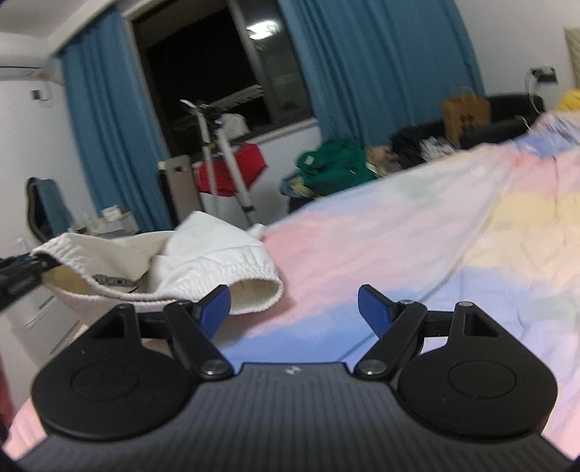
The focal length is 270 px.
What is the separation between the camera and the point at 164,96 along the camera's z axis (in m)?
1.932

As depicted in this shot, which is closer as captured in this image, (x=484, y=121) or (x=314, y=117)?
(x=484, y=121)

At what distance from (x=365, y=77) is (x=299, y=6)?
2.269 feet

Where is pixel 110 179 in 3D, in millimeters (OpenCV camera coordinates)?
(-1577, -424, 1865)

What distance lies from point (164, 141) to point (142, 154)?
22.1 cm

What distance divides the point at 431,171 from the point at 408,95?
1272 mm

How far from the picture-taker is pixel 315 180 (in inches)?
55.76

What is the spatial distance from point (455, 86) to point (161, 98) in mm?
2373

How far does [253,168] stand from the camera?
5.030 feet

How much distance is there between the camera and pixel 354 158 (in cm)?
149.5

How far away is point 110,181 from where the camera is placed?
6.144 feet

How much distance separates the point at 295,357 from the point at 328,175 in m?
1.199

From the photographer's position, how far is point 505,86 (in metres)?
1.264

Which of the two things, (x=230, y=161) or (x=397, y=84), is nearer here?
(x=230, y=161)

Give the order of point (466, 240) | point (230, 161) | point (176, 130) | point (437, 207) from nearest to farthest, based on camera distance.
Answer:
1. point (466, 240)
2. point (437, 207)
3. point (230, 161)
4. point (176, 130)

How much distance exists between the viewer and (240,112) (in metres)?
2.099

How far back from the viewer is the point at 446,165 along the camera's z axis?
663 millimetres

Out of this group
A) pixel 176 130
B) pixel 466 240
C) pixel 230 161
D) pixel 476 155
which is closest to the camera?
pixel 466 240

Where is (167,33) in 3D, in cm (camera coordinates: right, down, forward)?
(-112.1, -169.1, 168.0)

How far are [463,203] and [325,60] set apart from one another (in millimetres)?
1519

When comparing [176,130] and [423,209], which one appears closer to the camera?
[423,209]

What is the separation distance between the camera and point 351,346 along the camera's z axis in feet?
0.924

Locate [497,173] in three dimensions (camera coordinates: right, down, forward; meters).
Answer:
(0.504, -0.141, 0.533)
